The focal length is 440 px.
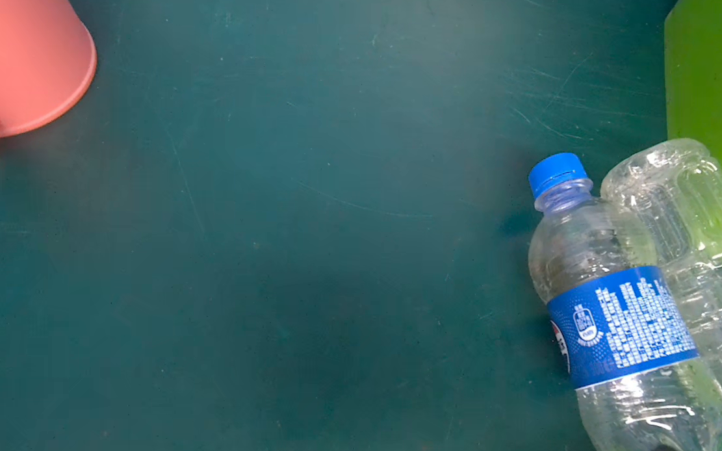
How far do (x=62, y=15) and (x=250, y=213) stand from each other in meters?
0.134

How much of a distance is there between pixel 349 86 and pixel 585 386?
8.29 inches

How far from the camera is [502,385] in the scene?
0.220m

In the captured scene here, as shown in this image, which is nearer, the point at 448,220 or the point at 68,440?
the point at 68,440

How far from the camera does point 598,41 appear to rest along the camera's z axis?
318 millimetres

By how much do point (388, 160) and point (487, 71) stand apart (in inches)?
4.05

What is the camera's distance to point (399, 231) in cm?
24.8

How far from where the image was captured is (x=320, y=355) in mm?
221

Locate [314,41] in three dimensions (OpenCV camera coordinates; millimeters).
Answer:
(-29, -115, 296)

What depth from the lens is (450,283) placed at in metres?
0.239

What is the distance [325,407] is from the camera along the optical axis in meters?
0.213

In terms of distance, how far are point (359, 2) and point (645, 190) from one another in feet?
0.737

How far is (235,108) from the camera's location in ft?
0.893

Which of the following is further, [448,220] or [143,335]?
[448,220]

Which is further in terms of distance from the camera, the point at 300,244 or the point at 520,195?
the point at 520,195

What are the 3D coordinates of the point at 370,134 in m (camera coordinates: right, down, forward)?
(0.007, -0.053, 0.272)

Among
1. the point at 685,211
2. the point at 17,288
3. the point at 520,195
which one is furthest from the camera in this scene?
the point at 520,195

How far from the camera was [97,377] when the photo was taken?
21.4 cm

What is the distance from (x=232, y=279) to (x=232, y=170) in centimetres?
6.0

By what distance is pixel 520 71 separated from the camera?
0.300m

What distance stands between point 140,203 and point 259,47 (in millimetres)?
118

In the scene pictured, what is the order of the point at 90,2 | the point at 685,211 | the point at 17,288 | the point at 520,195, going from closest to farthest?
the point at 685,211
the point at 17,288
the point at 520,195
the point at 90,2

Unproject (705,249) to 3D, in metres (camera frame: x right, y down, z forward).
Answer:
(0.169, 0.011, 0.195)
